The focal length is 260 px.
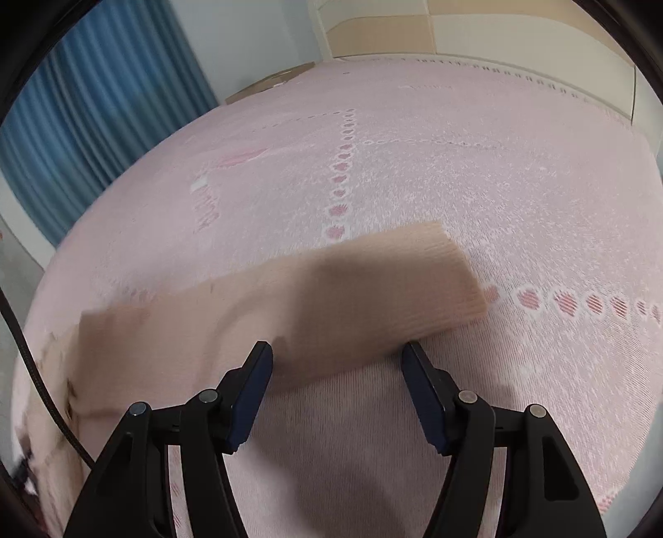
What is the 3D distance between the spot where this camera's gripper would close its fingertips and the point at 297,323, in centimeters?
2.7

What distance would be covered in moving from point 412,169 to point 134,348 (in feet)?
0.92

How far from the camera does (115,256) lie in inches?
10.80

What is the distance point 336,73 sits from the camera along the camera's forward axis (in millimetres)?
689

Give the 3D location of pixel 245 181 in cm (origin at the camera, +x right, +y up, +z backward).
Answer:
(-10.3, 11.6, -26.4)

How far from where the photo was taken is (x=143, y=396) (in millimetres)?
129

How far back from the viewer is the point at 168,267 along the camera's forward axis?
0.682 ft

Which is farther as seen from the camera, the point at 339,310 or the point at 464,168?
the point at 464,168

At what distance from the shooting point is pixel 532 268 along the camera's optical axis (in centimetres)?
11.6

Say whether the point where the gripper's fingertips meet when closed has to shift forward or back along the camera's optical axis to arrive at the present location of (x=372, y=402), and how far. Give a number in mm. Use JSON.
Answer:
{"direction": "back", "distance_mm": 27}

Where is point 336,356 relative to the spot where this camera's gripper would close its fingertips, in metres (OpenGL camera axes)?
(-0.001, 0.002, 0.010)

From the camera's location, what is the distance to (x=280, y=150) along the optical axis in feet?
0.96

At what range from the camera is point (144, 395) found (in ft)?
0.42

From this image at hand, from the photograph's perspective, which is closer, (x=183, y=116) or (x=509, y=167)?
(x=509, y=167)

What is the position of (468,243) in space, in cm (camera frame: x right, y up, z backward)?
(8.0, 2.4, -13.8)

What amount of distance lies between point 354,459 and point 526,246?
0.495 feet

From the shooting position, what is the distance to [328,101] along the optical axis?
41.5 cm

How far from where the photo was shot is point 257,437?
0.335ft

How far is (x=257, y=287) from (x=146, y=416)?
11.0 centimetres

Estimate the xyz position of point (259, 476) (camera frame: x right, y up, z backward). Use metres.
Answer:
(-0.035, -0.089, -0.089)

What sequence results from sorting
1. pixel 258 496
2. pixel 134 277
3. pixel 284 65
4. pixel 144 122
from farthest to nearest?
pixel 284 65 > pixel 144 122 > pixel 134 277 > pixel 258 496

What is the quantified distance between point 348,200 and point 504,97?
41.9cm

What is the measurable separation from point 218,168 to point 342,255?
0.970ft

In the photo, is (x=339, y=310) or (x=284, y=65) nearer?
(x=339, y=310)

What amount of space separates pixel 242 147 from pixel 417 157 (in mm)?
293

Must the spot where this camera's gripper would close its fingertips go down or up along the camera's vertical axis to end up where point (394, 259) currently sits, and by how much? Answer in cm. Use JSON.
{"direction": "up", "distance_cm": 5.0}

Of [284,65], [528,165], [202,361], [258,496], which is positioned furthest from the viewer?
[284,65]
